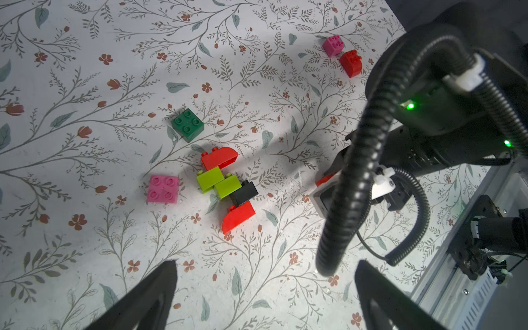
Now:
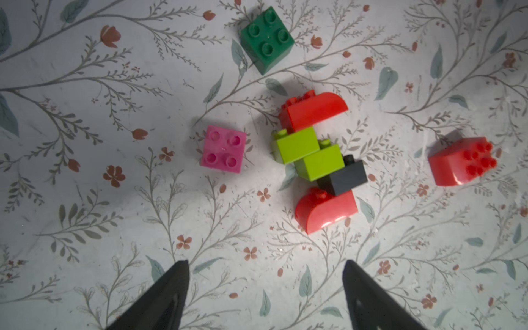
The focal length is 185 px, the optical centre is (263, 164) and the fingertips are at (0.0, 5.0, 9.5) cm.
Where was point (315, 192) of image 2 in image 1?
[229, 208]
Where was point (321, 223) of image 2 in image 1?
[232, 225]
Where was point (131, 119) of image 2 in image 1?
[95, 180]
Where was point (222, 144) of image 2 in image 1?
[161, 185]
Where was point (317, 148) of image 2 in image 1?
[222, 178]
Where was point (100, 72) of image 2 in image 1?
[75, 153]
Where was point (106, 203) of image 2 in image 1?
[68, 244]
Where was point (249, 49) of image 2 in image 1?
[178, 130]
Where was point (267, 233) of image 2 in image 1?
[201, 247]
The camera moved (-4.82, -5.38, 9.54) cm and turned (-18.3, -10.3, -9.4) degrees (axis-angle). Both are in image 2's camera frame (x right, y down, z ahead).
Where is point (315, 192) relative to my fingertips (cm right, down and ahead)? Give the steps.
Match in image 1: (229, 208)
Lens distortion: small
With the camera's turn undone = (229, 208) rotated by (18.3, 10.3, 9.4) degrees = (261, 145)
Shift in x = 261 - 315 = -54 px
Pixels from centre = 261 - 263 = -2 px
Depth = (focal length · move right - pixels from centre · move ahead) / shift = (185 · (-4.82) - (-2) · 9.54) / (-54) = (-891.7 - (-19.08)) / (-54) = -872.62 / (-54) = 16.2 cm
Right of the camera ≈ 4.6 cm
Down from the camera ≈ 2.3 cm
From the fingertips = (right, down, depth) - fingertips = (4.6, 2.3, 16.2) - (0.0, 5.0, 9.5) = (4.6, -2.7, 6.7) cm
Between the fingers? no
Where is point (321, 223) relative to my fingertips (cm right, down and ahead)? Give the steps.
Match in image 1: (232, 225)
Lens distortion: small
With the camera's turn undone = (232, 225) rotated by (18.3, 10.3, 9.4) degrees = (262, 161)
Shift in y = 161 - 223 = -62 px
Pixels from centre = 161 - 164 = -3 px
Depth = (focal length · move down - pixels from centre · move ahead) / shift = (185 · (-5.38) - (-3) · 9.54) / (-62) = (-995.3 - (-28.62)) / (-62) = -966.68 / (-62) = 15.6 cm
Right of the camera ≈ 5.0 cm
Down from the camera ≈ 4.7 cm
From the fingertips = (right, down, depth) - fingertips = (5.0, 4.7, 15.6) - (0.0, 5.0, 9.5) = (5.0, -0.3, 6.1) cm
Between the fingers? no
